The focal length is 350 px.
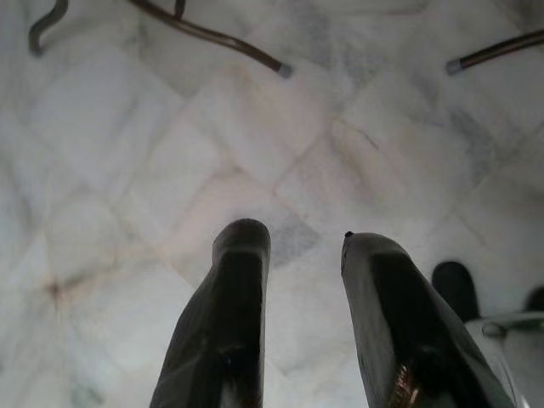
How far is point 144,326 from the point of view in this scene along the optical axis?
679mm

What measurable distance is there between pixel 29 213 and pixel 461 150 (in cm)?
93.4

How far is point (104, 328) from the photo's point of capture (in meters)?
0.695

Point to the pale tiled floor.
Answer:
(127, 127)

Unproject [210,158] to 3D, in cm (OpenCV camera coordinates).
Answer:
(-13.2, -9.3, 70.1)

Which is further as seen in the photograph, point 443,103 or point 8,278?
point 8,278

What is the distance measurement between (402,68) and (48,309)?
87.8 centimetres

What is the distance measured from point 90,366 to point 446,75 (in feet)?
2.961

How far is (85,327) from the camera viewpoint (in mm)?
704

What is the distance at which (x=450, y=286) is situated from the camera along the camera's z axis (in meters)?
0.582

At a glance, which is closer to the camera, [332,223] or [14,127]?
[332,223]

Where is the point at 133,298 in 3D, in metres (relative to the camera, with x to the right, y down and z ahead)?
(-0.287, 0.191, 0.690)

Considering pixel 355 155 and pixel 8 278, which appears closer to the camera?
pixel 355 155

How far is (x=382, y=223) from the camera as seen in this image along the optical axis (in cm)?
62.6

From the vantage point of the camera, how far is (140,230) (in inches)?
27.90

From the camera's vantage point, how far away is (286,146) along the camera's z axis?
67.7cm

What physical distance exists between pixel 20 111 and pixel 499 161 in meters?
1.072

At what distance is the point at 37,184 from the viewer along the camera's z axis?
808 mm
